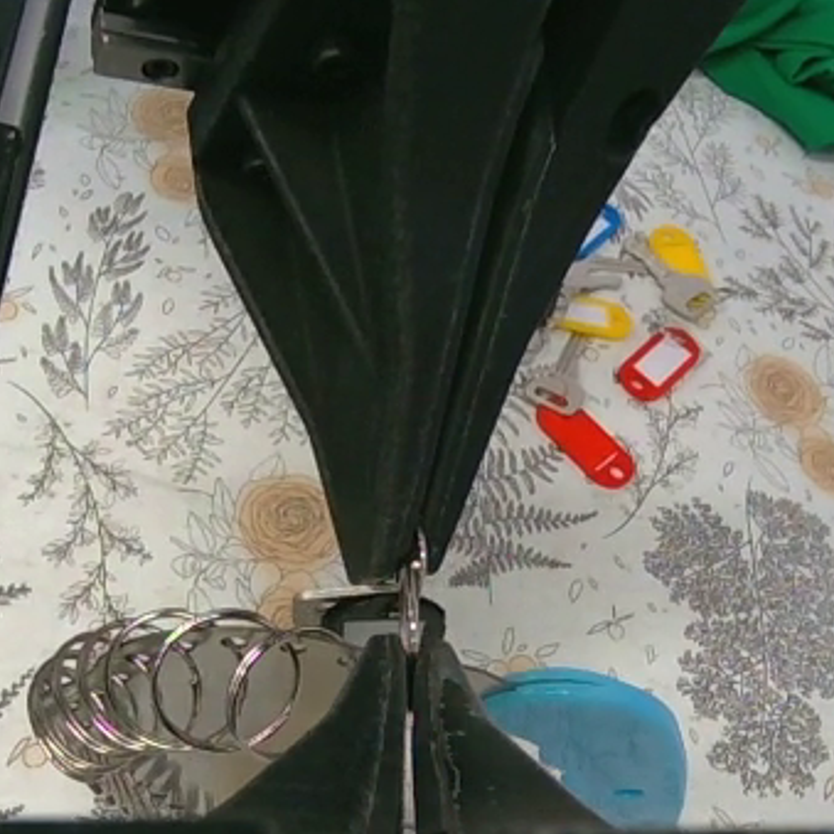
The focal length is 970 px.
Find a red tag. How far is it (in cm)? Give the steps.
Pixel: (574, 434)
Endpoints: (550, 406), (627, 483)
Size in pixels = √((627 - 550)² + (483 - 406)²) = 109 px
Physical size ≈ 4.4 cm
Depth = focal length · physical size / size in pixels = 970 · 4.4 / 109 = 39.2 cm
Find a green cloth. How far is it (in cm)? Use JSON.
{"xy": [793, 55], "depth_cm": 52.5}
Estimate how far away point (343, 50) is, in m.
0.137
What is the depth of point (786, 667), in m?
0.365
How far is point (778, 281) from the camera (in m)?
0.473
